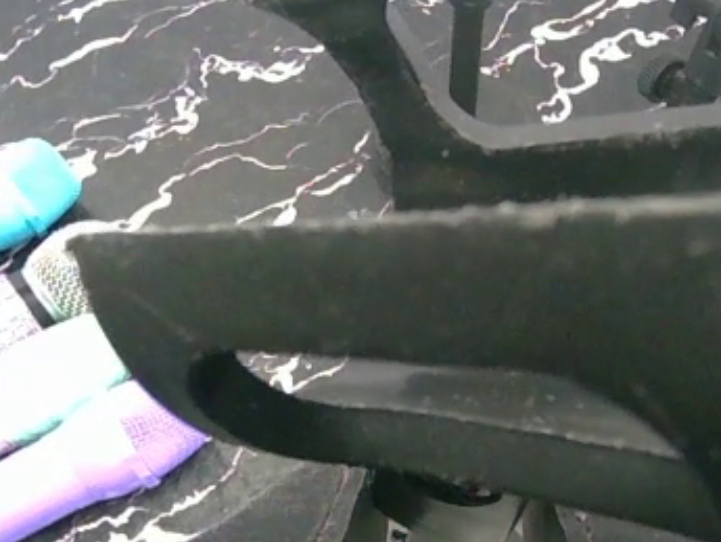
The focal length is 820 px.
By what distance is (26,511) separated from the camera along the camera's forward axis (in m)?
0.364

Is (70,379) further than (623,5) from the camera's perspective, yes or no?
No

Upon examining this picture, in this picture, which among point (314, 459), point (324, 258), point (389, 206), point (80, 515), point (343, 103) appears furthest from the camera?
point (343, 103)

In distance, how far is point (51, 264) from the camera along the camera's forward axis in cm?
42.5

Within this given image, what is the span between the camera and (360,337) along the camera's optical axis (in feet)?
0.200

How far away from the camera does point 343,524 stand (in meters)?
0.088

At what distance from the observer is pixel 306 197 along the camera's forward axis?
0.493 metres

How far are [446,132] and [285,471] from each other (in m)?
0.335

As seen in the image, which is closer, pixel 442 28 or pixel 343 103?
pixel 343 103

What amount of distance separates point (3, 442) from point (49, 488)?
3.6 cm

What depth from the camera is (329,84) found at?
54.8cm

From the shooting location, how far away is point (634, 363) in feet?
0.162

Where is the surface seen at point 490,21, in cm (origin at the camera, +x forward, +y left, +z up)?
(58.1, -9.2, 17.6)

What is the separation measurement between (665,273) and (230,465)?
0.375m

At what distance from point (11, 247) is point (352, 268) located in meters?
0.462

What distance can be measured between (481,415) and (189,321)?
2.6 cm

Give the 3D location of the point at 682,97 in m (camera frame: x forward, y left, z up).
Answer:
(0.309, -0.125, 0.068)

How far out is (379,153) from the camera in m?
0.505

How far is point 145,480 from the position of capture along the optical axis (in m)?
0.373

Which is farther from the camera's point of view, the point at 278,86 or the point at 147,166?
the point at 278,86

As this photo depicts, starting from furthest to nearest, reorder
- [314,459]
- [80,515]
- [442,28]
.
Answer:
[442,28] → [80,515] → [314,459]

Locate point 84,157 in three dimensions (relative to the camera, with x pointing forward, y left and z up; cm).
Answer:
(51.9, 16.3, 6.7)

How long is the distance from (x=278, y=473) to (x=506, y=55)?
0.325 meters
